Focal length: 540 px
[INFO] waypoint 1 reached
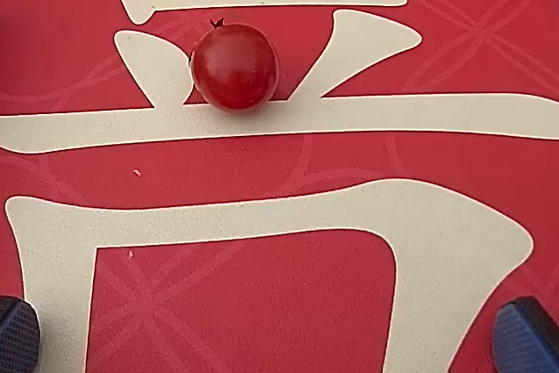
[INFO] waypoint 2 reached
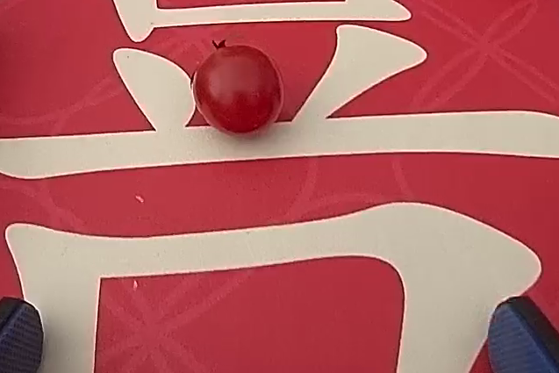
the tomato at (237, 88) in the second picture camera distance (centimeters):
13.2
